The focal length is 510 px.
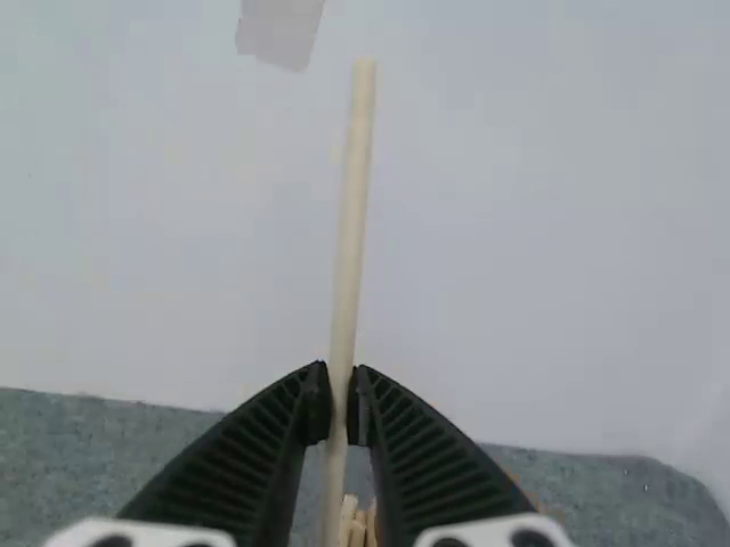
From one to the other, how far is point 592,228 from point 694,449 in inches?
11.65

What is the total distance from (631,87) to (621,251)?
150 mm

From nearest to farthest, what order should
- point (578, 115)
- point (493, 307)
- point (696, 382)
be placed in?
1. point (578, 115)
2. point (493, 307)
3. point (696, 382)

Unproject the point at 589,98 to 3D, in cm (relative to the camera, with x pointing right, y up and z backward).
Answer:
(18.0, 14.9, -43.6)

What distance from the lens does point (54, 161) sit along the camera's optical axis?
405 millimetres

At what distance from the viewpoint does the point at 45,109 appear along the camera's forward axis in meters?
0.39

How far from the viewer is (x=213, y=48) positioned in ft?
1.28

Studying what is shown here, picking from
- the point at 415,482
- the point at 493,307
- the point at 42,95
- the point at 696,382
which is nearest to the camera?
the point at 415,482

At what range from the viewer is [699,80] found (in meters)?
0.44

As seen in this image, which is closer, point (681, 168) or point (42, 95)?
point (42, 95)

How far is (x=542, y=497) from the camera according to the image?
0.48 m

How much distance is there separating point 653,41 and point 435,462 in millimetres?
452

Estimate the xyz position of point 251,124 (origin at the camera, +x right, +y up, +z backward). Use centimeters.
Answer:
(-10.0, 12.0, -41.3)

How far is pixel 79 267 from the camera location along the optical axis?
0.44m

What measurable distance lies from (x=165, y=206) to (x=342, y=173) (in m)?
0.15

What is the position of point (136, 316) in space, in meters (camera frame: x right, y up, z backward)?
(-0.214, -0.037, -0.460)

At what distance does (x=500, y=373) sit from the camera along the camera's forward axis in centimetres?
53.9

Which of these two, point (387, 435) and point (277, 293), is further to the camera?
point (277, 293)

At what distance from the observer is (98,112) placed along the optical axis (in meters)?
0.40

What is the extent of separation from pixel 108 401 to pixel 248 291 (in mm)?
159

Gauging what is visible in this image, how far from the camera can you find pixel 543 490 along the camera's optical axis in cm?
49.3

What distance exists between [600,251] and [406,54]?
0.847 ft
